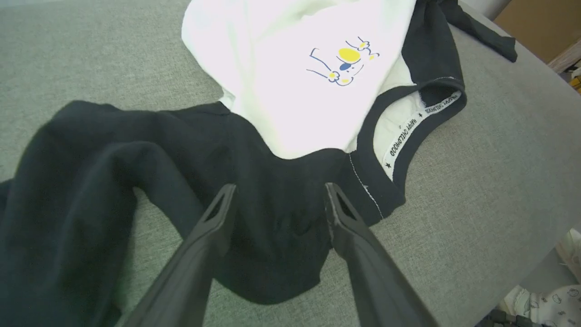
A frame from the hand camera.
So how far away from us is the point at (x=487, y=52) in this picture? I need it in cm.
33.9 centimeters
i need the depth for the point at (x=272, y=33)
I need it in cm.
22.4 centimeters
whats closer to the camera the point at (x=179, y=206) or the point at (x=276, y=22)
the point at (x=179, y=206)
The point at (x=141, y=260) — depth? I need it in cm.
12.4 centimeters
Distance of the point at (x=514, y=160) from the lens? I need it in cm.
23.4 centimeters
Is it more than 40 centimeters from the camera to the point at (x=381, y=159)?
no
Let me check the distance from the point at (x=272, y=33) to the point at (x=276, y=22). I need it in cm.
1.6 centimeters
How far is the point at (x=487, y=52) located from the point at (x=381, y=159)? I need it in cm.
33.6 centimeters
